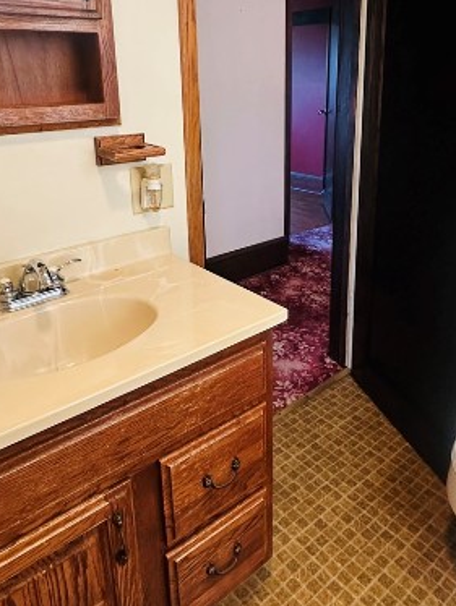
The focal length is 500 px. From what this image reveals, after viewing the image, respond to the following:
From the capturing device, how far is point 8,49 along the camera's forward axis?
3.57 feet

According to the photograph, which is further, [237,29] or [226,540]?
[237,29]

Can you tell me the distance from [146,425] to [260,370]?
0.96 ft

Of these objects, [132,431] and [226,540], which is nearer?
[132,431]

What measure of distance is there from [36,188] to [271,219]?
7.57 feet

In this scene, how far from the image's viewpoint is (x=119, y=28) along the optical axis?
1.18 meters

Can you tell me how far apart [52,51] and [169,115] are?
33 centimetres

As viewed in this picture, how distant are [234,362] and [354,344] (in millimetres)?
1279

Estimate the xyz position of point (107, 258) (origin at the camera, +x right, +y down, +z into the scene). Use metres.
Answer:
(-0.32, -0.14, 1.35)

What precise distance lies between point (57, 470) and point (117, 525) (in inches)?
7.7

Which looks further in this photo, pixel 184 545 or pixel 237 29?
pixel 237 29

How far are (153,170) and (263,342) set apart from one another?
57 cm

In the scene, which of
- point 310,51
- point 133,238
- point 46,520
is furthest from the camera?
point 310,51

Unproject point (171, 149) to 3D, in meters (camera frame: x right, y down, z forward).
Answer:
(-0.16, -0.45, 1.37)

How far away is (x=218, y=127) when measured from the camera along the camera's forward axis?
2.82m

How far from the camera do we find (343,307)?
2.26 m

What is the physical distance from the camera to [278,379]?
235cm

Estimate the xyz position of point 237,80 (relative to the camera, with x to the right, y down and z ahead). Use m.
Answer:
(0.06, -1.35, 2.79)

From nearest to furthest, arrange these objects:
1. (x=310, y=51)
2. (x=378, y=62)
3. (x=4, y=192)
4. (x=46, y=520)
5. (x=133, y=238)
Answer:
(x=46, y=520) < (x=4, y=192) < (x=133, y=238) < (x=378, y=62) < (x=310, y=51)

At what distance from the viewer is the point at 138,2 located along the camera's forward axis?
3.86 ft

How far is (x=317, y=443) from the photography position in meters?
2.00

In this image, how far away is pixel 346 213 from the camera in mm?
2074

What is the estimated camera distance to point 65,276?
1298mm
